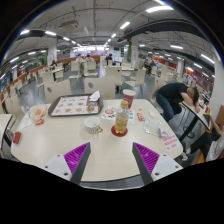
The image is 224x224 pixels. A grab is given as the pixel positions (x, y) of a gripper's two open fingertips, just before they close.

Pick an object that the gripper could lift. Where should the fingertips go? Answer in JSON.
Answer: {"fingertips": [[84, 127], [100, 125]]}

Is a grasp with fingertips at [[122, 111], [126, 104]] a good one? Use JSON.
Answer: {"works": true}

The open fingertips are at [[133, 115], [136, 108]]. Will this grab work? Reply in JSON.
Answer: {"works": false, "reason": "misses"}

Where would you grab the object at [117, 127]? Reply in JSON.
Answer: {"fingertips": [[117, 105], [129, 110]]}

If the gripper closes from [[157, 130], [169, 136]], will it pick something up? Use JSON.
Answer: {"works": true}

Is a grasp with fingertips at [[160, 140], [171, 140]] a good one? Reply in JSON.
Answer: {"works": false, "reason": "misses"}

